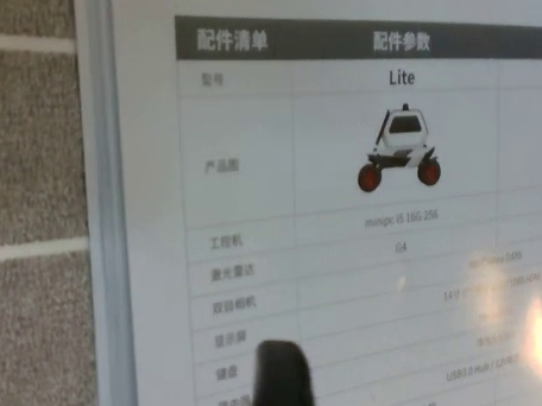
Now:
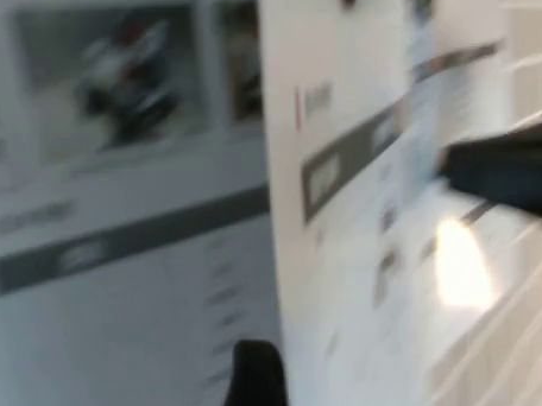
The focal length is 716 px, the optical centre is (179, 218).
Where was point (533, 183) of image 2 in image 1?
out of view
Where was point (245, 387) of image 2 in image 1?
on the gripper
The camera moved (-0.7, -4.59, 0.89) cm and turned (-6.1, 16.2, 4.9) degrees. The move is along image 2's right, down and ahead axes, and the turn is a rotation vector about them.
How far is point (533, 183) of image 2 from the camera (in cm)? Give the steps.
In image 1: out of view, so can't triangulate
Depth by eye ≈ 33.2 cm
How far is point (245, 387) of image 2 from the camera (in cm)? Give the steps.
In image 1: it moves with the camera, so can't triangulate
Depth by eye ≈ 9.5 cm
